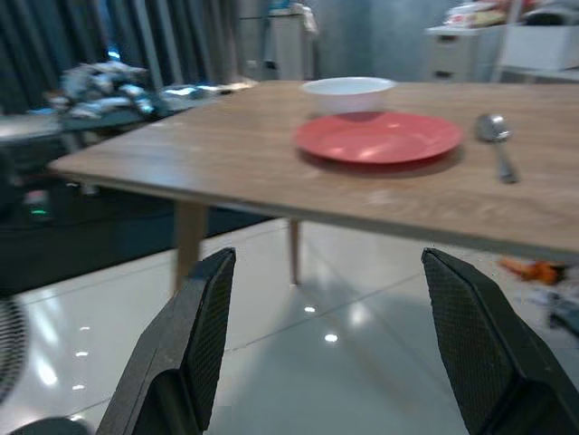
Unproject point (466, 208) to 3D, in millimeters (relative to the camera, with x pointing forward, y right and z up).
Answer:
(298, 143, 3)

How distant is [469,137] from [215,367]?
1.498 feet

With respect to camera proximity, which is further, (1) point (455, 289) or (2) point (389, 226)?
(2) point (389, 226)

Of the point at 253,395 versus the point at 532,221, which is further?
the point at 253,395

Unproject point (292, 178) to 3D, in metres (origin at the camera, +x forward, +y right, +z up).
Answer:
(0.371, 0.002, 0.034)

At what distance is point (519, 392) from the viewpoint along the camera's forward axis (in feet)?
0.213

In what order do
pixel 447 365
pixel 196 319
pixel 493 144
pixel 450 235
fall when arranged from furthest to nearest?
pixel 493 144
pixel 450 235
pixel 447 365
pixel 196 319

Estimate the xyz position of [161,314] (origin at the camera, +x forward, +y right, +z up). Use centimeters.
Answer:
(8.0, -2.8, -2.2)

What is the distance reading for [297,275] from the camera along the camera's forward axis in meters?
1.278

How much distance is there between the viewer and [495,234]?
0.263 meters

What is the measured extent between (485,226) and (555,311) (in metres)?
1.092

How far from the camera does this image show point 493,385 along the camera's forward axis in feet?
0.233

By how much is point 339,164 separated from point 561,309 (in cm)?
109.0

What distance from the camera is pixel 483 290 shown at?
8.1 cm

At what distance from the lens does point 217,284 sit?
0.296 feet

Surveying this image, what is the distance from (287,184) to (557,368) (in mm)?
301

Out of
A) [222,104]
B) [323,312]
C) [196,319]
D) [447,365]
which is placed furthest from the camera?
[323,312]

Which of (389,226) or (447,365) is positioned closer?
(447,365)

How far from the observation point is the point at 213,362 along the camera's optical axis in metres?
0.083

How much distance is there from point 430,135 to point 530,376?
41.6cm

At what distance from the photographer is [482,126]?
45.8cm

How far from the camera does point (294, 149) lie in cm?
45.0

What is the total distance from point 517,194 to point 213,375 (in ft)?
1.040
